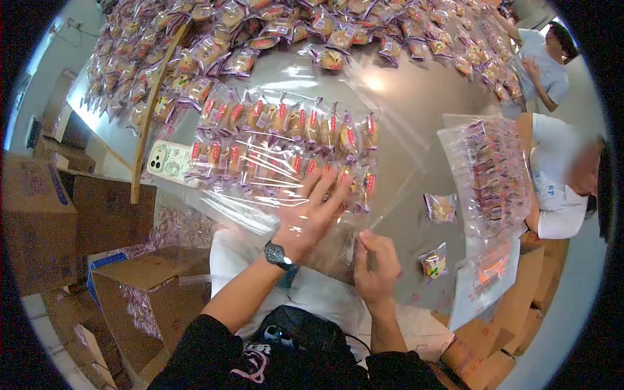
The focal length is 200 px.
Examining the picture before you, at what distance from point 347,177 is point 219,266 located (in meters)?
0.391

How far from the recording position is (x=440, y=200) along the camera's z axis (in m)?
0.370

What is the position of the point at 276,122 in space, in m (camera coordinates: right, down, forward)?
(-0.054, -0.122, 0.330)

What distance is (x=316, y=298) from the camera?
453 millimetres

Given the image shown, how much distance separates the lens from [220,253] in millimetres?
475

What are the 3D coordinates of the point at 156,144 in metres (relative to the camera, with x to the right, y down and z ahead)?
(-0.352, -0.112, 0.357)

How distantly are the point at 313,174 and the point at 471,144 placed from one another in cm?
47.3

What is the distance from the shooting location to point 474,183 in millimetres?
407

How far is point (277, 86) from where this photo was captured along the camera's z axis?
371 millimetres

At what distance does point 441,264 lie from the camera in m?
0.347

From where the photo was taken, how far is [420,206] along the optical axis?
408 mm

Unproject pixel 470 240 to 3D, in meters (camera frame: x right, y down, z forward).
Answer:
(0.438, 0.128, 0.393)

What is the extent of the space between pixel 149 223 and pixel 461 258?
4.804 feet

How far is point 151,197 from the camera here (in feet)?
3.068

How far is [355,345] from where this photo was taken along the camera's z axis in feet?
1.279
